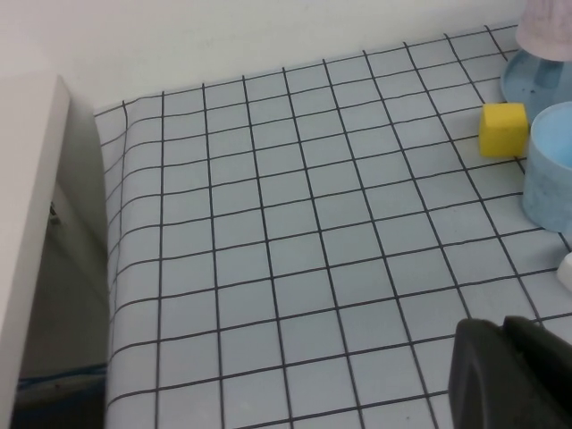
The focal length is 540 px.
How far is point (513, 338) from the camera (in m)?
0.104
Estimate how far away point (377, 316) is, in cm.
45.3
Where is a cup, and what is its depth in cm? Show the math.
Pixel: (550, 179)
Endpoints: (546, 107), (546, 230)
Span in the image = 230 - 107 = 123 px
True span ≈ 10.7 cm
Distance = focal length * true span / span in the image = 540 * 10.7 / 123 = 47.0 cm
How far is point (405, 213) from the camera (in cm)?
52.2
